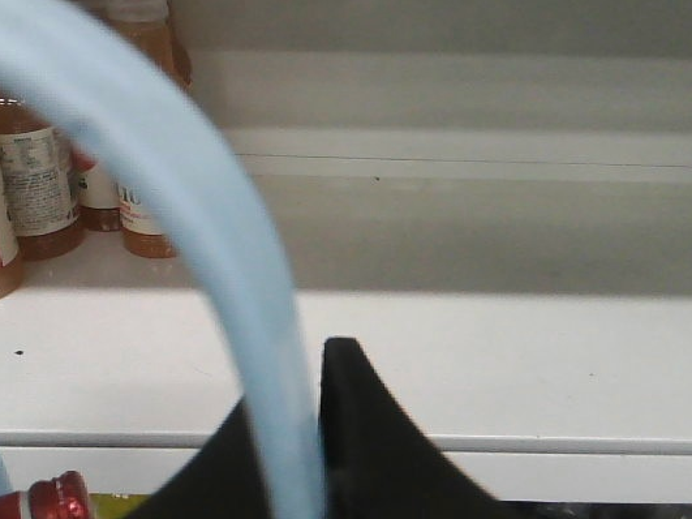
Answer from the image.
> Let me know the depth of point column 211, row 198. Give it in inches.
It's 3.1 inches away.
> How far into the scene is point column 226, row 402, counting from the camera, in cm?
About 35.9 centimetres.
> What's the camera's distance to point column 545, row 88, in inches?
Its depth is about 24.1 inches.
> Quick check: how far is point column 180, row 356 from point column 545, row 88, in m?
roughly 0.427 metres
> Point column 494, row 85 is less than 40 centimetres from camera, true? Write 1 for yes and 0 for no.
0
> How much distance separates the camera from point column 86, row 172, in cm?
I'd estimate 47.3 centimetres.
